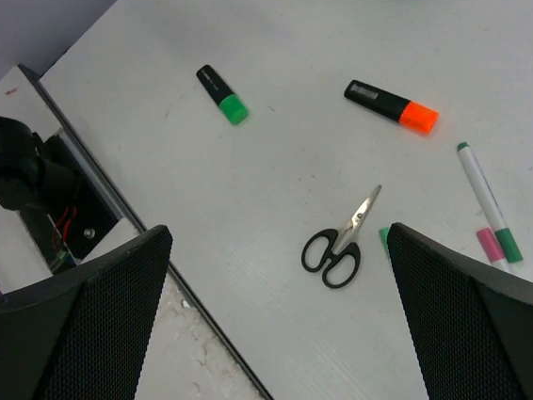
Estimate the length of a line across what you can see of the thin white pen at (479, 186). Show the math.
Physical span: about 12.1 cm
Opposite edges: (460, 144), (516, 262)
Apparent span = sqrt((516 - 460)^2 + (262 - 144)^2) = 131 px
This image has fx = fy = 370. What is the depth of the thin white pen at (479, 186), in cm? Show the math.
Distance = focal length * physical span / apparent span = 370 * 12.1 / 131 = 34.2 cm
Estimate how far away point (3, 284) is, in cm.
49.8
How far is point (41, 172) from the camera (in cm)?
43.6
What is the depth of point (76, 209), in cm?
48.6
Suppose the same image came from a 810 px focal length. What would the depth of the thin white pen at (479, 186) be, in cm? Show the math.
Distance = focal length * physical span / apparent span = 810 * 12.1 / 131 = 74.8 cm
